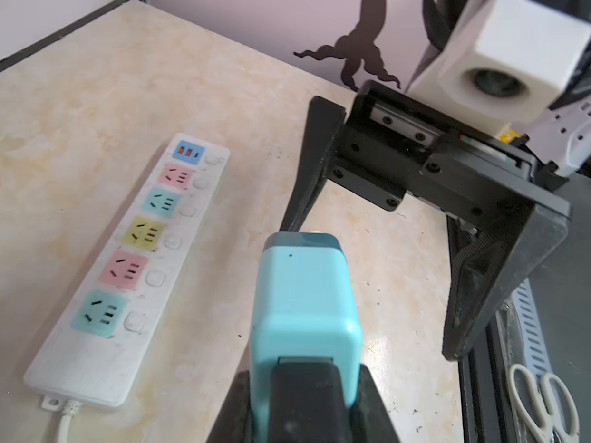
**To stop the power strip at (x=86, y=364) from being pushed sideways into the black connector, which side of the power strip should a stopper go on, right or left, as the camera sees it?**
right

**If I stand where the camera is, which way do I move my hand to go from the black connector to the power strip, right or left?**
left

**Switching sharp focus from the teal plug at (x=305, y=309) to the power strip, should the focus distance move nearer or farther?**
farther

